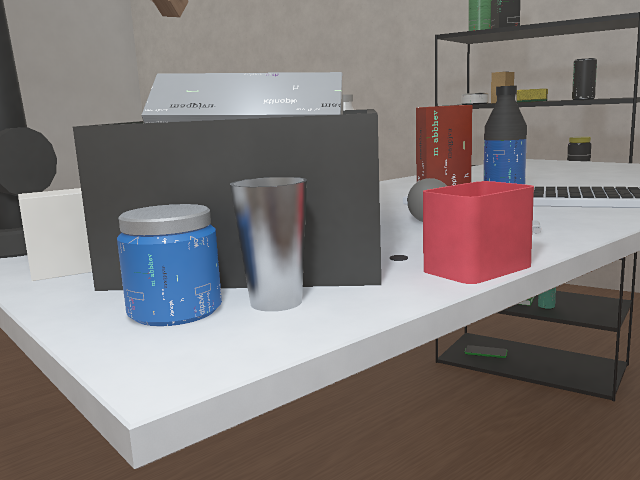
Q: Next: the box at (55, 233) or the jar at (169, 264), which is closer to the camera?
[A] the box
[B] the jar
A: B
Q: Next: the bin at (477, 230) or the spot at (430, 54), which is closer to the camera?
[A] the spot at (430, 54)
[B] the bin at (477, 230)
A: B
Q: Next: the spot at (388, 248) or the cup at (272, 239), which is closer to the camera?
[A] the cup at (272, 239)
[B] the spot at (388, 248)
A: A
Q: Next: the spot at (296, 59) or the spot at (203, 286), which is closer to the camera?
[A] the spot at (203, 286)
[B] the spot at (296, 59)
A: A
Q: Next: the spot at (33, 122) or the spot at (427, 90), which is closer to the camera?
[A] the spot at (427, 90)
[B] the spot at (33, 122)
A: A
Q: The cup at (272, 239) from the bin at (477, 230), distance?
[A] 0.37 meters
[B] 0.20 meters
A: B
Q: Check whether the distance from the camera to the spot at (414, 385) exceeds 0.8 meters.
[A] No
[B] Yes
A: B
Q: Work out how far the box at (55, 233) is from the jar at (169, 264).
[A] 0.25 meters
[B] 0.38 meters
[C] 0.58 meters
[D] 0.16 meters
A: A
